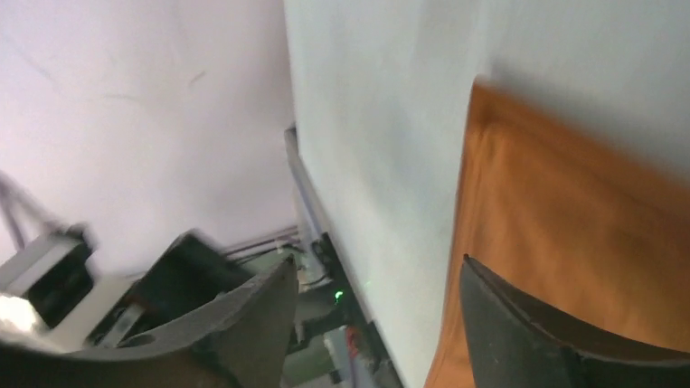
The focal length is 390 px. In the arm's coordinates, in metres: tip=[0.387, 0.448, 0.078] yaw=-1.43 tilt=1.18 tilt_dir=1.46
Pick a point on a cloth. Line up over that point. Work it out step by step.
Cloth: pixel (603, 237)
Spot straight below the gripper: (485, 229)
Gap right in the image ≈ 0.046 m
Gap up in the image ≈ 0.032 m (measured in the arm's xy plane; from this camera angle, the point appears below the landing spot)
Image right, in the arm's axes = (cos(yaw), sin(yaw)) = (cos(-1.43), sin(-1.43)) = (0.140, -0.990)
Image up, in the arm's axes = (-sin(yaw), cos(yaw)) = (0.990, 0.140)
Move = gap right × image right + gap up × image up = 0.046 × (0.140, -0.990) + 0.032 × (0.990, 0.140) = (0.038, -0.041) m
New position = tip + move = (0.387, 0.448) + (0.038, -0.041) = (0.425, 0.407) m
Distance to move = √(0.038² + (-0.041)²) = 0.056 m
Lined up already (within 0.02 m)? 0.056 ≥ 0.02, so no
